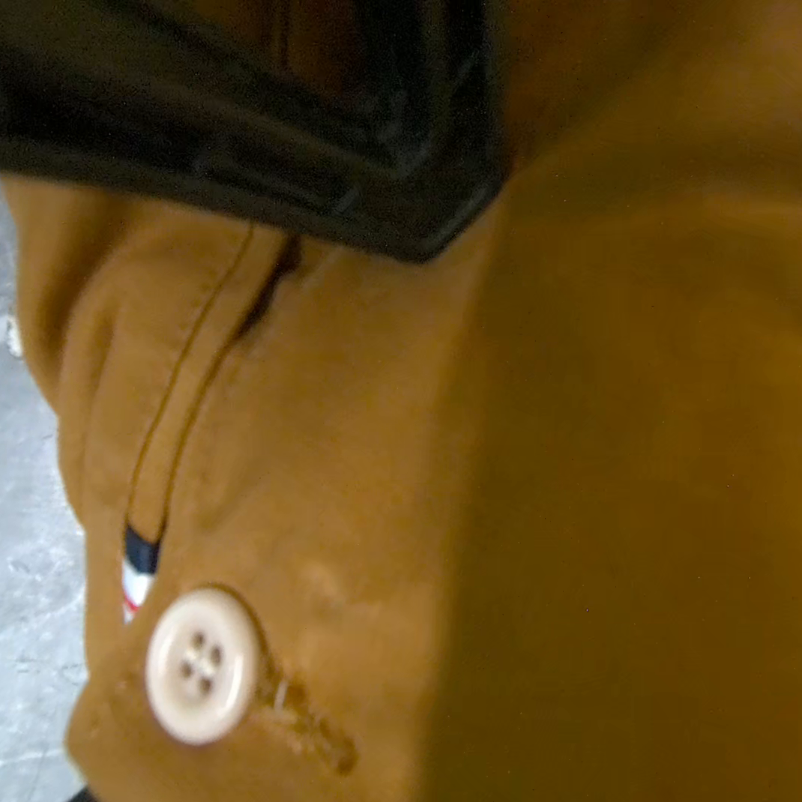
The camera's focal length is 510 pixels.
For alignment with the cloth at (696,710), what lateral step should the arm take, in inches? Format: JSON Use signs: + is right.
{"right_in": 1.5}
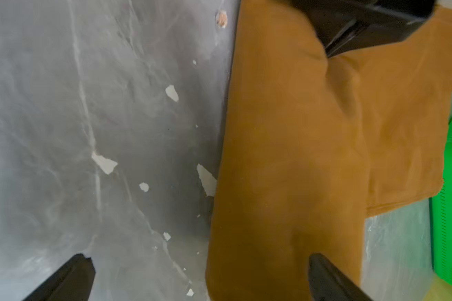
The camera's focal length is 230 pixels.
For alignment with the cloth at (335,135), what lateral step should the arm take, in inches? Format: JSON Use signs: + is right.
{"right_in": 3.5}
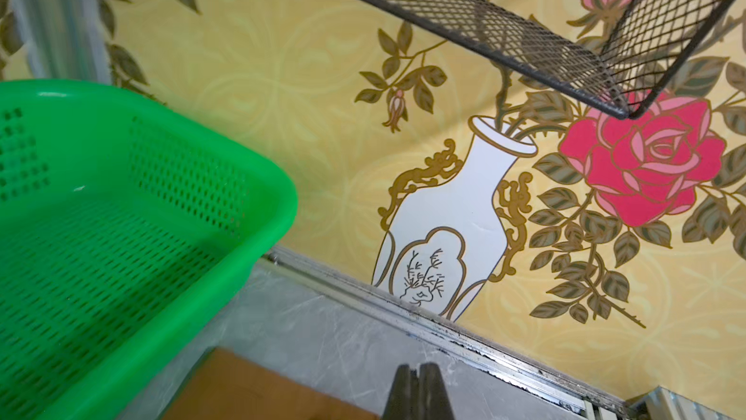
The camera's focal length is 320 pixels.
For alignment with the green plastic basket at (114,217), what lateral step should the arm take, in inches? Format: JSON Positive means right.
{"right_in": -11.6}
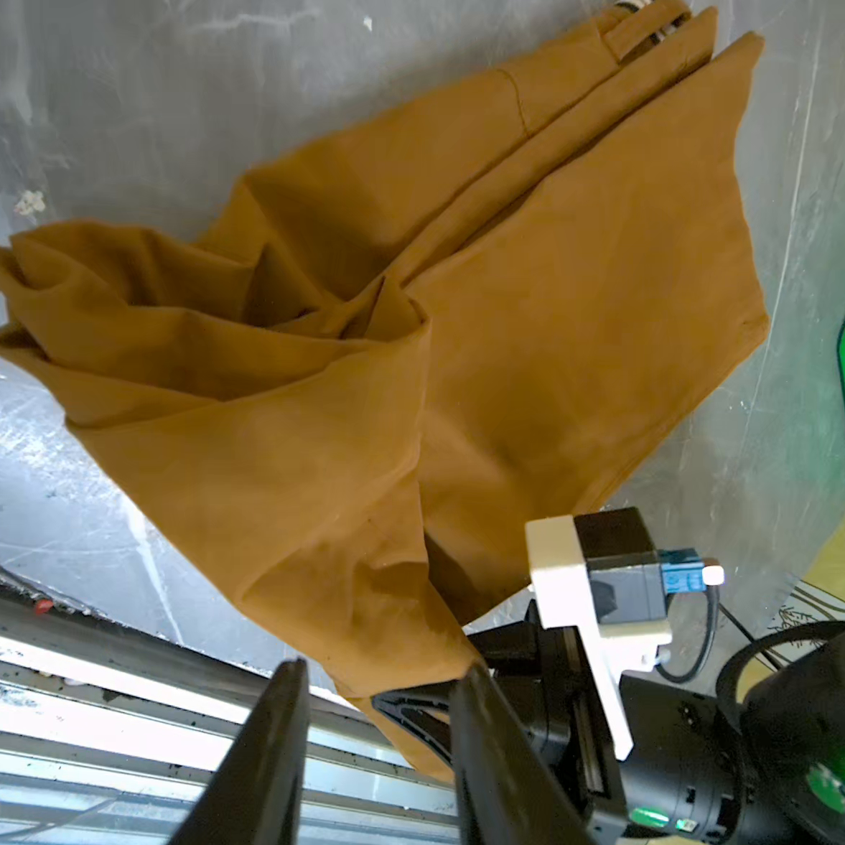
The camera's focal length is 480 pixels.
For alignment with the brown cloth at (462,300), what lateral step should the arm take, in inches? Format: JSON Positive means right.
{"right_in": 1.7}
